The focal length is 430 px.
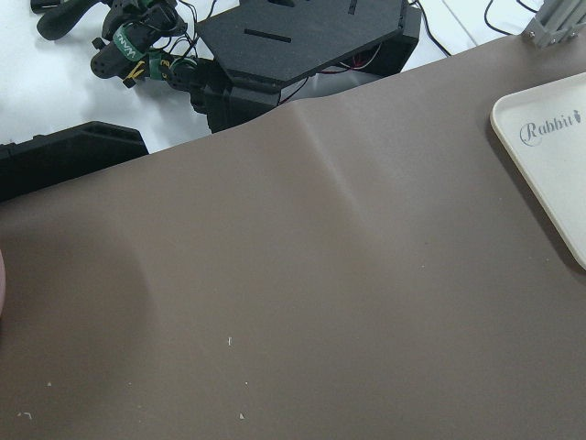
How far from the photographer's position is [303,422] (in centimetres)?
34.5

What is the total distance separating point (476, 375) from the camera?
369mm

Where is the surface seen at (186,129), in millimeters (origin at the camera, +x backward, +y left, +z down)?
(-565, 142, -123)

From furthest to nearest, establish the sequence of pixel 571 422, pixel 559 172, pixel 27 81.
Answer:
1. pixel 27 81
2. pixel 559 172
3. pixel 571 422

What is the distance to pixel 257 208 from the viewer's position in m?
0.414

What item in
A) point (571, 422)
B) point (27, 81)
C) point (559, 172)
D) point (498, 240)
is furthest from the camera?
point (27, 81)

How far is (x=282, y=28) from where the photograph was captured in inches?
18.75

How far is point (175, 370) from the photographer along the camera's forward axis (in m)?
0.353

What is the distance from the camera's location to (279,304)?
38.0cm

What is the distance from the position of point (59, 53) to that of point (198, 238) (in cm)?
40.1

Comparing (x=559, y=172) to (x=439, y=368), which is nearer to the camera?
(x=439, y=368)

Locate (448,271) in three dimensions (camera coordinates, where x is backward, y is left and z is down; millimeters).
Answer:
(-403, -146, 47)

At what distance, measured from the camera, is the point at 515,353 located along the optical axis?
1.241 feet

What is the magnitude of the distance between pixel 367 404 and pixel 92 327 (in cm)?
24.0

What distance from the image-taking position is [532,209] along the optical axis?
0.435 m

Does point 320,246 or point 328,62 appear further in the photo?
point 328,62

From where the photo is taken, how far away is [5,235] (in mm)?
387

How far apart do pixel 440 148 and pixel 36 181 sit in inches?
16.10

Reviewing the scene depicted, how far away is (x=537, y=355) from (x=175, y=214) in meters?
0.355

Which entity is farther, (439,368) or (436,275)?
(436,275)

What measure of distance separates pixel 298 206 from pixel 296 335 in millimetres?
124

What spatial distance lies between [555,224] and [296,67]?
1.014 ft

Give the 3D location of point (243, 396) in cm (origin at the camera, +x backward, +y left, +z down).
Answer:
(-34.9, 4.1, 14.3)
